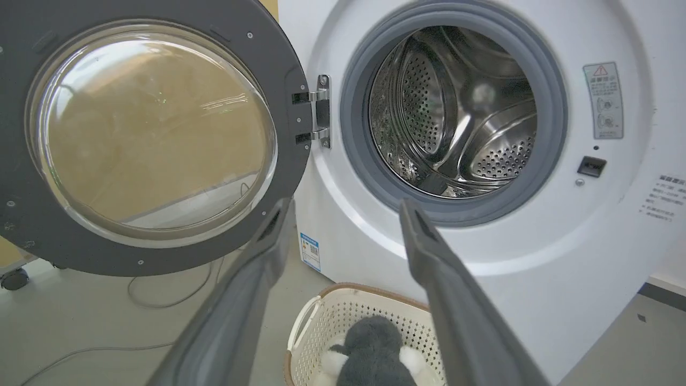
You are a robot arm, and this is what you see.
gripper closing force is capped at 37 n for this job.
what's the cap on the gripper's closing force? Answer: the closing force is capped at 37 n.
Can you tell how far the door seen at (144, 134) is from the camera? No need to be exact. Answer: 13 in.
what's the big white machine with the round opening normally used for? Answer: it's normally used for washing clothes and other laundry.
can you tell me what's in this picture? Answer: a white front-loading washing machine stands with its round door open, and a basket holding a dark grey and white plush toy sits on the floor below it, with two gripper fingers in view.
